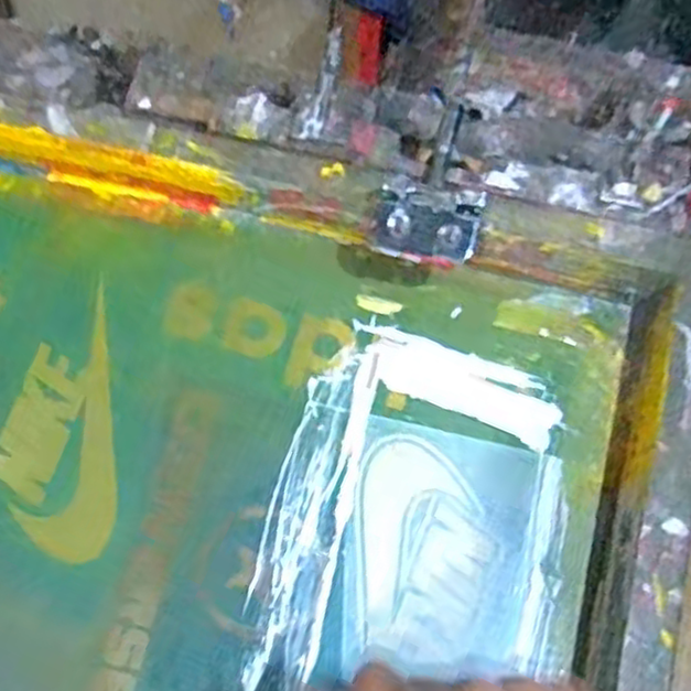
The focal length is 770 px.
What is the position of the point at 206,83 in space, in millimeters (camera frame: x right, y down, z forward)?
(-108, -189, 616)

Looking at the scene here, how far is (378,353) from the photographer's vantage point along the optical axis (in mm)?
515

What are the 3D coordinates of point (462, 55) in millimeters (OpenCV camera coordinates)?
(100, -254, 790)

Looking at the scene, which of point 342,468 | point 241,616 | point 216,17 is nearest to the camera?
point 241,616

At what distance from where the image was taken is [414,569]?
1.478 feet

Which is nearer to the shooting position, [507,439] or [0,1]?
[507,439]

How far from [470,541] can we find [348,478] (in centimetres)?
8.2

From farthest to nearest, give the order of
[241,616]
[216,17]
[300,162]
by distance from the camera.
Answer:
1. [216,17]
2. [300,162]
3. [241,616]

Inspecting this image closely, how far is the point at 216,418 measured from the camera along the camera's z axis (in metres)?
0.488

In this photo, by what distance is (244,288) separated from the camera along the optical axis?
531mm

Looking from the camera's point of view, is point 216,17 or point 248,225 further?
point 216,17

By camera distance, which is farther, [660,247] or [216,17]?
[216,17]

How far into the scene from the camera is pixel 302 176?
528mm

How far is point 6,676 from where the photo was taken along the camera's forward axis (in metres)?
0.398

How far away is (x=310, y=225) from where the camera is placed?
21.50 inches

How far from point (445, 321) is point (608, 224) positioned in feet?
0.366

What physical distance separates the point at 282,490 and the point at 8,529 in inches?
6.69

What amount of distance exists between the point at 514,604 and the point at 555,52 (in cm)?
53.3

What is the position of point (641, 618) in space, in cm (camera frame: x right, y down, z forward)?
(15.6, 14.7, 40.7)

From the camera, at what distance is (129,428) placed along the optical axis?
477 mm

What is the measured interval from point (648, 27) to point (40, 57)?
51.1 cm

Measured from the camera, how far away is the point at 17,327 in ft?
1.648

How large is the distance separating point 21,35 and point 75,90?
8.0 cm
